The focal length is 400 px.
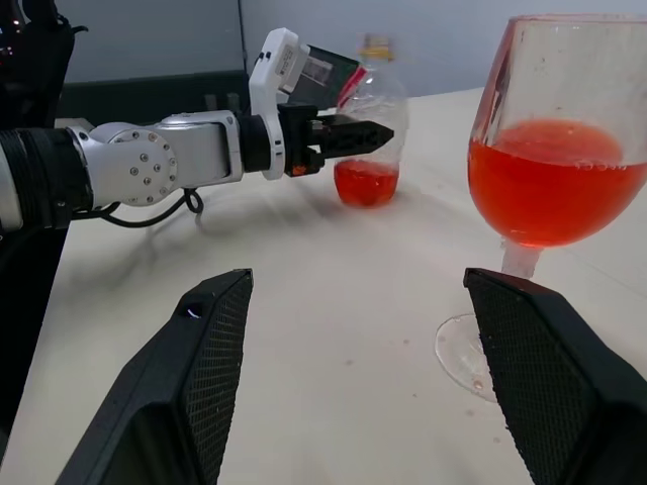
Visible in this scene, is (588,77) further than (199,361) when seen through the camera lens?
Yes

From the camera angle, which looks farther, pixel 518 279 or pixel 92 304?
pixel 92 304

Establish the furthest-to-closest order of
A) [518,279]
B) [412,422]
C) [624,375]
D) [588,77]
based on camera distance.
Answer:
[412,422], [588,77], [518,279], [624,375]

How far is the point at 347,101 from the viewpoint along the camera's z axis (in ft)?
1.207

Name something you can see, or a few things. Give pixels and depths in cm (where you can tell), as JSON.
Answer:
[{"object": "bottle", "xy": [366, 182], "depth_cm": 38.8}, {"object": "glass", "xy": [550, 172]}]

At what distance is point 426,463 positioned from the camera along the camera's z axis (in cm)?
19.2

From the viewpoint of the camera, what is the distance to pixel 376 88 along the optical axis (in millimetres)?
364

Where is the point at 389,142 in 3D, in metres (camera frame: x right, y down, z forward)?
(0.070, -0.100, 0.383)

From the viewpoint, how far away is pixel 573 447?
6.2cm

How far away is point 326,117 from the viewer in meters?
0.364

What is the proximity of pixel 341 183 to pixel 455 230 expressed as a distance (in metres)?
0.120

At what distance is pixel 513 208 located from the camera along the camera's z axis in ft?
0.570

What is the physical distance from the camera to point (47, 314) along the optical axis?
285mm

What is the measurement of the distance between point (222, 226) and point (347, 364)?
195mm

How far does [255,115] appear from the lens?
1.126 ft

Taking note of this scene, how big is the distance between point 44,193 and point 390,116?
0.291 meters

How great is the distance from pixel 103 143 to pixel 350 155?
207 millimetres

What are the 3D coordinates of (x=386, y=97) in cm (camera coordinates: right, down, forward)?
(6.4, -13.9, 36.8)
